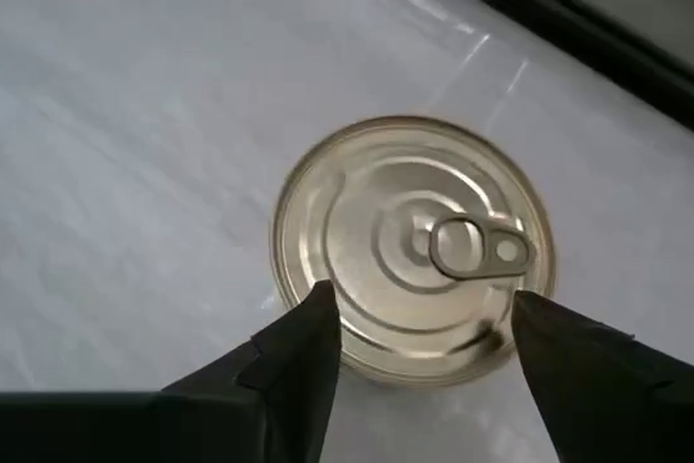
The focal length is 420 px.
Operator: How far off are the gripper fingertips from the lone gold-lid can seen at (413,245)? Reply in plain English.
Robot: That's about 25 mm.
